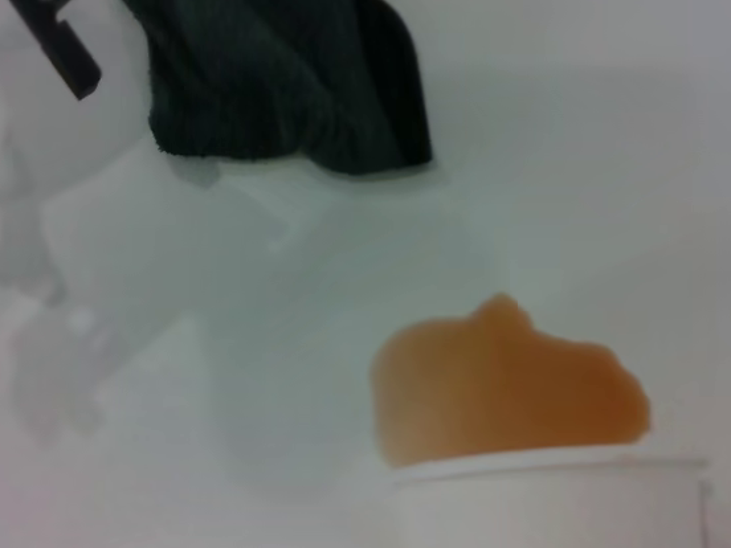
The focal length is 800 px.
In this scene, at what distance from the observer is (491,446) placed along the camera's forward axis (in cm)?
22.8

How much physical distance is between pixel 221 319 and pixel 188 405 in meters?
0.030

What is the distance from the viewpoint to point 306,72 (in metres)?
0.270

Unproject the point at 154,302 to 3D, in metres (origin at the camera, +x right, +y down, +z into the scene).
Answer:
(-0.070, 0.010, 0.267)

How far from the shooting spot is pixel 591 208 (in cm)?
26.3

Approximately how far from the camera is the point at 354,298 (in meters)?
0.258

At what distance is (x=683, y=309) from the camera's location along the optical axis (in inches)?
9.61

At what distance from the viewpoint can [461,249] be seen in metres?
0.261

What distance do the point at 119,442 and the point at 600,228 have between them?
0.543 feet

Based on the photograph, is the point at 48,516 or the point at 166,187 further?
the point at 166,187

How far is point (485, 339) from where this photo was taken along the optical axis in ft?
0.801

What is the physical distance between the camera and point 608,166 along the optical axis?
10.59 inches

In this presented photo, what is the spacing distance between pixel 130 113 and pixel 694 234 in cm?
20.3

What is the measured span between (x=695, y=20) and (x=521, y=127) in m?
0.075

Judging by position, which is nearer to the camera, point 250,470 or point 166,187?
point 250,470

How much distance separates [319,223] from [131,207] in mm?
69

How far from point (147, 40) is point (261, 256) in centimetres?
9.9

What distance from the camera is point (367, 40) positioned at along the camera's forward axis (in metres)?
0.281

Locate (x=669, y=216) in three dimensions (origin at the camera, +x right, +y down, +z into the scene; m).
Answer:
(0.097, -0.018, 0.258)

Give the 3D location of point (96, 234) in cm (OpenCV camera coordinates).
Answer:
(-9.4, -1.4, 28.2)
